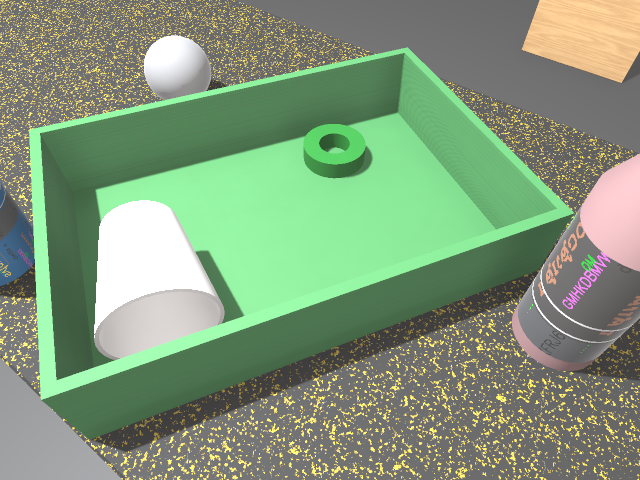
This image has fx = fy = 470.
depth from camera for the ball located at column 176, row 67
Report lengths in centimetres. 51.1 cm.
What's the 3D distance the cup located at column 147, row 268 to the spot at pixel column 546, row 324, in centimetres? 27.8 cm.
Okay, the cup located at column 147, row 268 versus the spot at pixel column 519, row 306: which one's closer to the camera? The cup located at column 147, row 268.
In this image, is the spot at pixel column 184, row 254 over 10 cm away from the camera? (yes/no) Yes.
